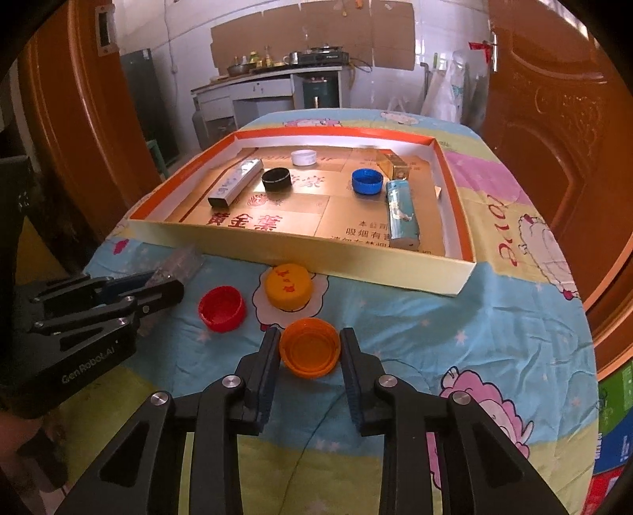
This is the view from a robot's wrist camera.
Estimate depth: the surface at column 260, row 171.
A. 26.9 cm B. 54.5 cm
A. 26.9 cm
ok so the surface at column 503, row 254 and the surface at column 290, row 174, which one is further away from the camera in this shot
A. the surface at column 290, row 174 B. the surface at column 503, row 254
A. the surface at column 290, row 174
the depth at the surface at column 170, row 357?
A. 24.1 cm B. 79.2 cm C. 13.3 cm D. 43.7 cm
C. 13.3 cm
